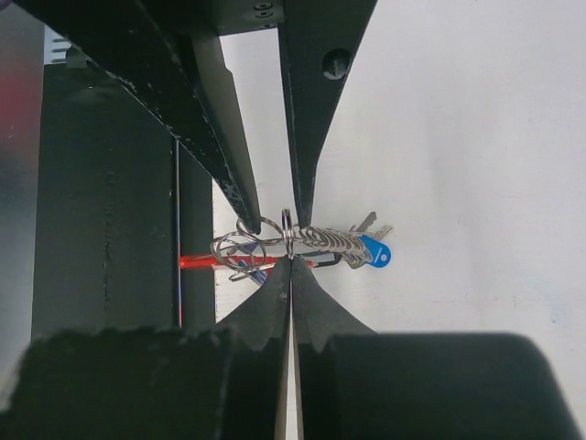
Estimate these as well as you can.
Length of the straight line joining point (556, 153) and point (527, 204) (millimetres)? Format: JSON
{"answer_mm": 57}

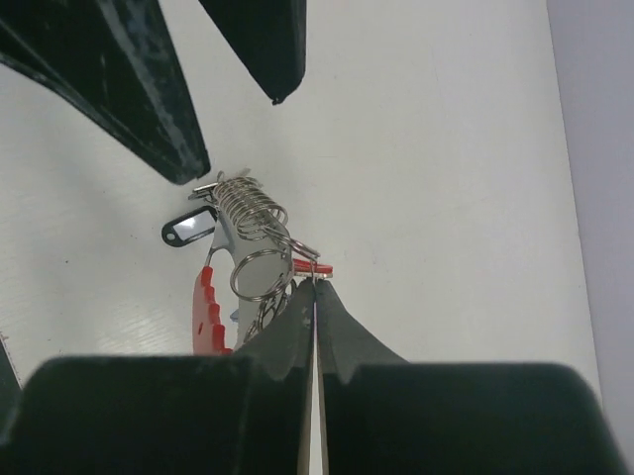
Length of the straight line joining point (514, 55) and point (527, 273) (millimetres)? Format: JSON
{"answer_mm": 293}

